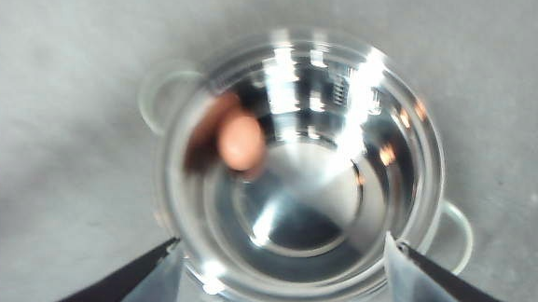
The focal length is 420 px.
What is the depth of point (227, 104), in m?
0.382
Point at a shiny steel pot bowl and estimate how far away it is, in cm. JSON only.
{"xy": [287, 240], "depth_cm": 42.5}
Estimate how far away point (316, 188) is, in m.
0.435
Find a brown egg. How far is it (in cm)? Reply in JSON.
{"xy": [241, 144], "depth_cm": 39.1}
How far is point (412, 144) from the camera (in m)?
0.352
